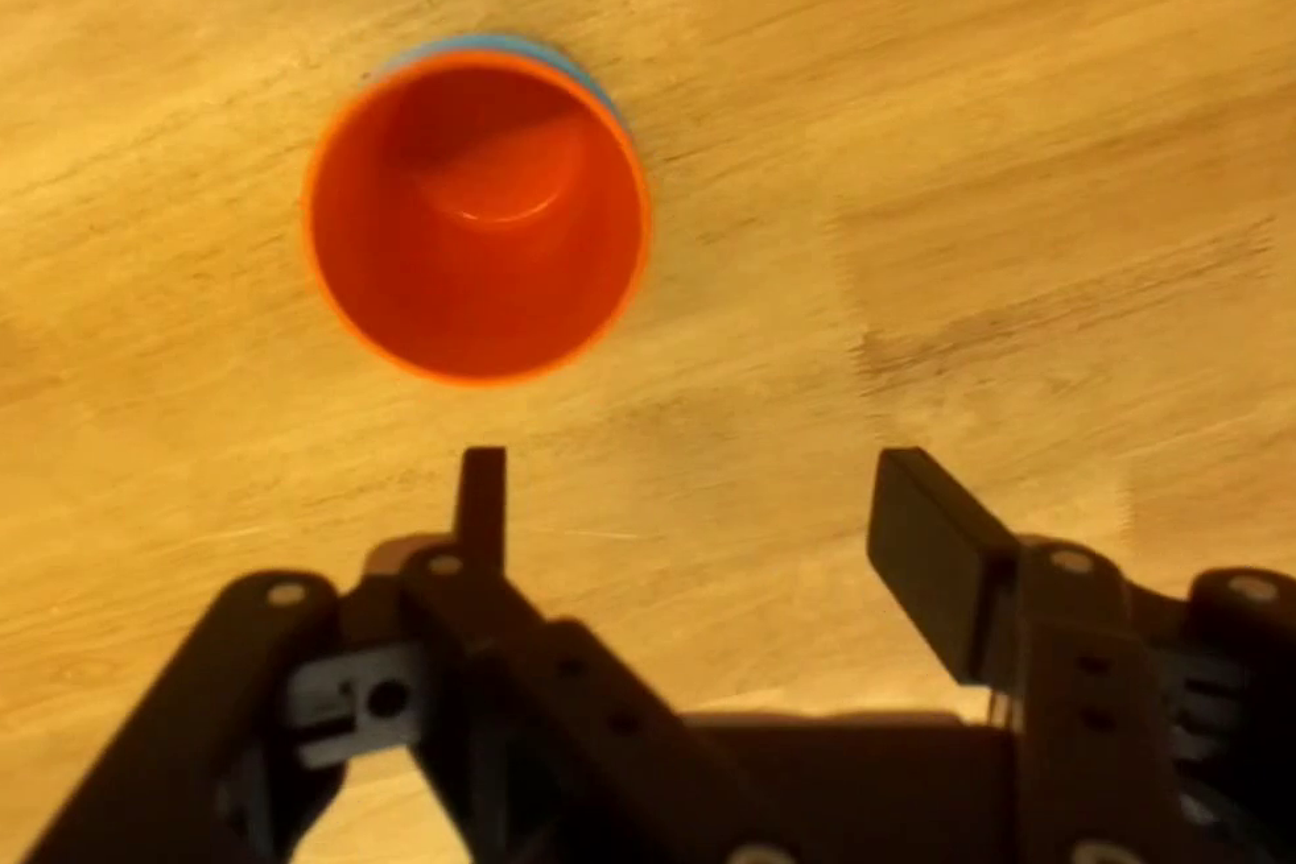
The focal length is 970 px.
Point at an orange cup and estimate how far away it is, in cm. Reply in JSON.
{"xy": [477, 195], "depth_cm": 30.5}
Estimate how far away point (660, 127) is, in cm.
30.4
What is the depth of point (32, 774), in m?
0.466
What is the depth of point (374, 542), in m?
0.388
